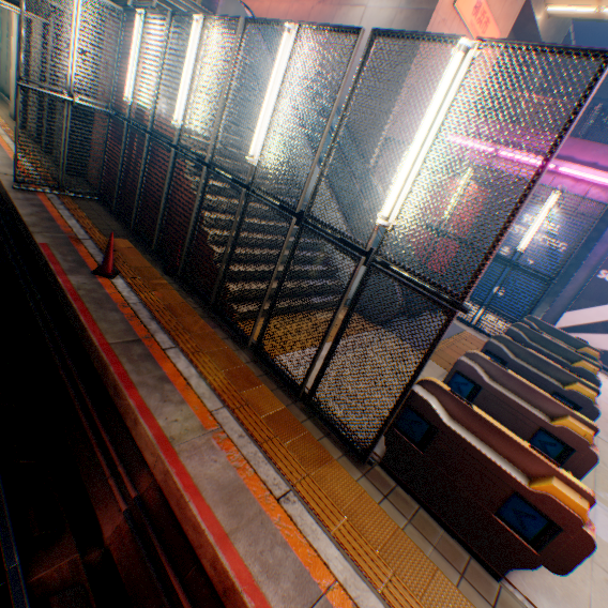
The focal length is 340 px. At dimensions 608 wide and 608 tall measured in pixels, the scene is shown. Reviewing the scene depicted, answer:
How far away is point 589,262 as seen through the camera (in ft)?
42.7

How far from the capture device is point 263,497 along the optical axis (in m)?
3.77

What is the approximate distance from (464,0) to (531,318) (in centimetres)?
1156

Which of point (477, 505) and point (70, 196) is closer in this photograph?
point (477, 505)

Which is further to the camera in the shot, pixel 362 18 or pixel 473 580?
pixel 362 18

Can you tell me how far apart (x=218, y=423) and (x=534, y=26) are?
81.1ft

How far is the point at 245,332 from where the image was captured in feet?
21.2

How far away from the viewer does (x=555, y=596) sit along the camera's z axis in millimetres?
4049

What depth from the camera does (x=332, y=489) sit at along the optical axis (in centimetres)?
417

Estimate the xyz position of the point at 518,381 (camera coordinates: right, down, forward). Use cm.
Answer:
(336, 121, 558)

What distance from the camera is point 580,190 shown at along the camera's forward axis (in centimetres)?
1294

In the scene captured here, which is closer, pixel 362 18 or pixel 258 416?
pixel 258 416

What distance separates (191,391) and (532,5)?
2330cm

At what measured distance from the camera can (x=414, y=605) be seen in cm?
339

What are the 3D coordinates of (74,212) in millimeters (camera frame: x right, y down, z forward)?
(-5909, -2358, 8474)

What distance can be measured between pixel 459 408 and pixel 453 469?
0.70 metres

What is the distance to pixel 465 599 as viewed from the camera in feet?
11.9

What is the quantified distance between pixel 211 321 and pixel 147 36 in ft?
22.0

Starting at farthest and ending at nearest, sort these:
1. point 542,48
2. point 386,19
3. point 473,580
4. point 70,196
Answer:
point 386,19
point 70,196
point 473,580
point 542,48

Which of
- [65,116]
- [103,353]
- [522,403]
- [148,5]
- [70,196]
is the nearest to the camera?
[103,353]

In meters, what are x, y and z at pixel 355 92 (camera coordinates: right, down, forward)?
(0.64, -2.67, 4.26)

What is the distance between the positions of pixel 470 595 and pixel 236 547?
8.21 ft

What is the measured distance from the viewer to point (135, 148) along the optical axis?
8747 mm
